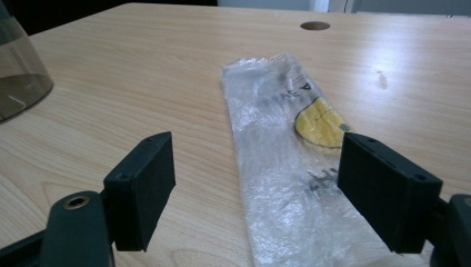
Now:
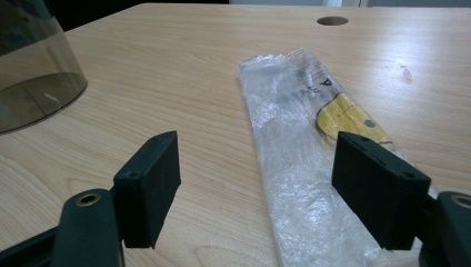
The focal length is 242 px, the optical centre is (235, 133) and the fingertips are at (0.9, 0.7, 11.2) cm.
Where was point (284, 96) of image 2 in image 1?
[265, 99]
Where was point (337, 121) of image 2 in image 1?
[314, 125]
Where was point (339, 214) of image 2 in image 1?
[311, 215]
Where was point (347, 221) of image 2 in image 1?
[318, 223]
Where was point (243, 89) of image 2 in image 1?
[225, 92]
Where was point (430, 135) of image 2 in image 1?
[401, 138]
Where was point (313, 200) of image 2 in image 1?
[287, 203]
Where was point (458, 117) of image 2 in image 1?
[427, 121]
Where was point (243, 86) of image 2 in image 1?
[225, 89]
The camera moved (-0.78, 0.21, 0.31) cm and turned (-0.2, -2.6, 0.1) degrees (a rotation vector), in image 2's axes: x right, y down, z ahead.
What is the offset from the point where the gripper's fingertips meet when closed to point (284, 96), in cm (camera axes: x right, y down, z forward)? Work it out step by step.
Match in image 1: (265, 99)
Lens distortion: small
Without the rotation = (265, 99) rotated by (0.2, 2.6, -0.1) degrees = (276, 98)
Disparity in x = 276 - 284 = -8 px, too small to triangulate
Depth by eye ≈ 23.7 cm
Right of the camera = (x - centre x) · depth / focal length = (284 - 235) · 23.7 / 242 = 4.8 cm
Down from the camera = (y - centre y) · depth / focal length = (96 - 133) · 23.7 / 242 = -3.6 cm
From the fingertips = (right, down, depth) - fingertips = (4.8, -3.6, 23.7) - (0.9, 0.7, 11.2) = (3.9, -4.3, 12.5) cm
Between the fingers? no
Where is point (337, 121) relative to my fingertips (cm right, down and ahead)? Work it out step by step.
Match in image 1: (314, 125)
Lens distortion: small
Without the rotation = (314, 125) rotated by (0.2, 2.6, -0.1) degrees = (326, 124)
Disparity in x = 326 - 337 = -11 px
Pixels from centre = 326 - 235 = 91 px
Depth = (focal length · move right - pixels from centre · move ahead) / disparity = (242 · (-0.78) - 91 · 0.31) / (-11) = (-188.76 - 28.21) / (-11) = -216.97 / (-11) = 19.7 cm
Right of the camera = (x - centre x) · depth / focal length = (337 - 235) · 19.7 / 242 = 8.3 cm
Down from the camera = (y - centre y) · depth / focal length = (121 - 133) · 19.7 / 242 = -1.0 cm
From the fingertips = (right, down, depth) - fingertips = (8.3, -1.0, 19.7) - (0.9, 0.7, 11.2) = (7.4, -1.7, 8.5) cm
Between the fingers? no
